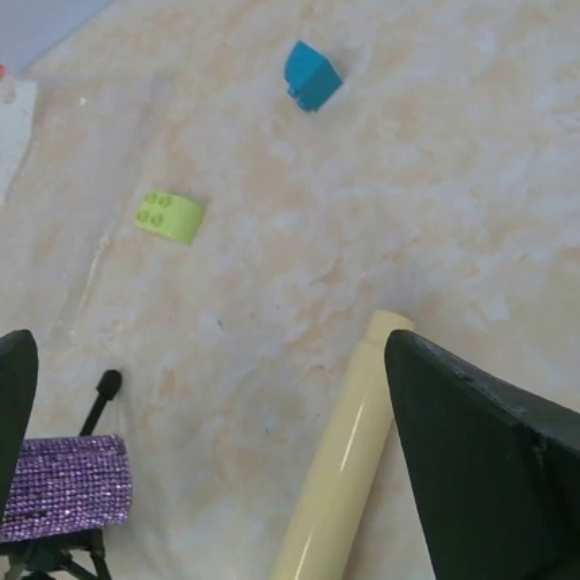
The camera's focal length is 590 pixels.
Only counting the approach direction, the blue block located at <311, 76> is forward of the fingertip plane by 27.7 centimeters.
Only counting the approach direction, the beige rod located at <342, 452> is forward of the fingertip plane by 3.9 centimeters.
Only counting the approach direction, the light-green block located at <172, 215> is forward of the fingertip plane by 23.3 centimeters.
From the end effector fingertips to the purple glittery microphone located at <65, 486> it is 11.8 centimeters.
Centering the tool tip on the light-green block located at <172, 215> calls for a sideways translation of 3.6 centimeters to the left.
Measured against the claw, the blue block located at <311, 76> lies right.
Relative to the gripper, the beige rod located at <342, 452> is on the right.
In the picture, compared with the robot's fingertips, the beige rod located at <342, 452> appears lower.
